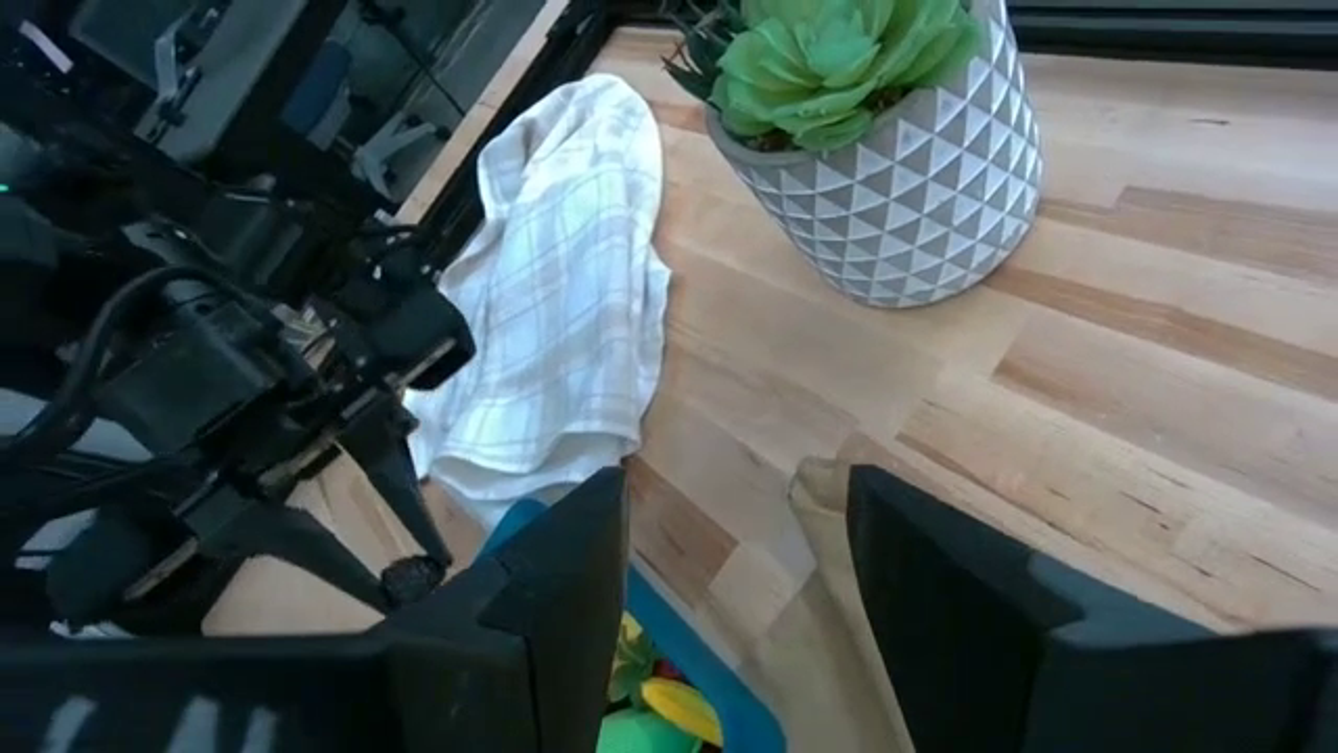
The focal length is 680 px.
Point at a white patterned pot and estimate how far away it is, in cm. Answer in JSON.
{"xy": [904, 210], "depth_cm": 28.8}
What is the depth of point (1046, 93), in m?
0.37
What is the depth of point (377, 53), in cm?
304.5
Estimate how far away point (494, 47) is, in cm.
293.8
